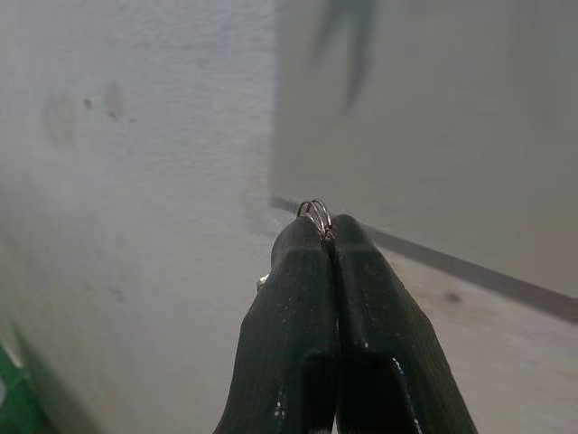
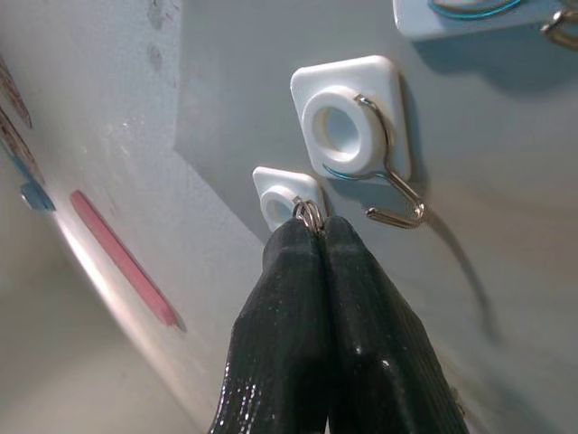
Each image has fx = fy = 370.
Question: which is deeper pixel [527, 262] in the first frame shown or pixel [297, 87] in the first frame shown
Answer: Pixel [297, 87] in the first frame shown lies farther out.

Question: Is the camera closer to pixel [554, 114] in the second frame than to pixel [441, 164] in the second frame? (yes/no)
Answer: Yes.

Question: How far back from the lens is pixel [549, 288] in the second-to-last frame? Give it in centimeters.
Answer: Pixel [549, 288] in the second-to-last frame sits about 12.7 centimeters away.

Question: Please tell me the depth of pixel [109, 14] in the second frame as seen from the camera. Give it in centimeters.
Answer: Somewhere near 21.4 centimeters.

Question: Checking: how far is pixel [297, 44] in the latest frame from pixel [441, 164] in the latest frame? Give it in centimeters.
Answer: Looks like 5.9 centimeters.

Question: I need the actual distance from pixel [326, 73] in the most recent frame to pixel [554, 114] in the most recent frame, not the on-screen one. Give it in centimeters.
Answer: They're about 6.0 centimeters apart.

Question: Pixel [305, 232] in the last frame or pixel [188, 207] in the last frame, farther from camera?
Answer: Pixel [188, 207] in the last frame, I'd say.

